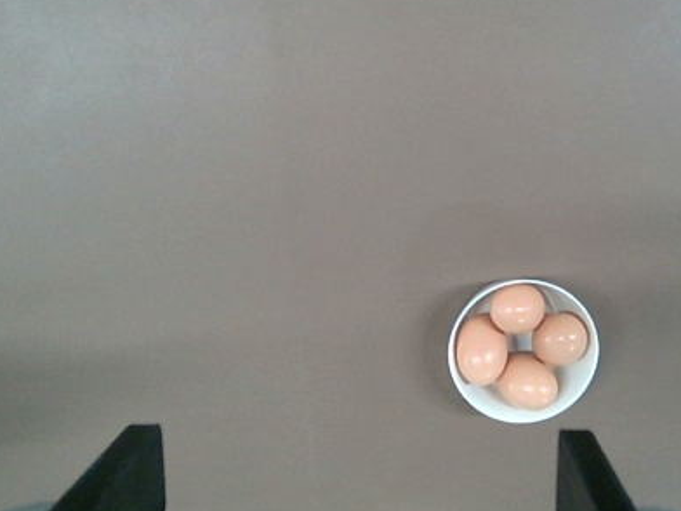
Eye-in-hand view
Is the bowl at 574,378 leftwards compared to the claw?
(a) No
(b) Yes
Answer: (a)
How far do I shift left or right to line up with the egg at 528,383?
(a) 0.106 m to the left
(b) 0.106 m to the right
Answer: (b)
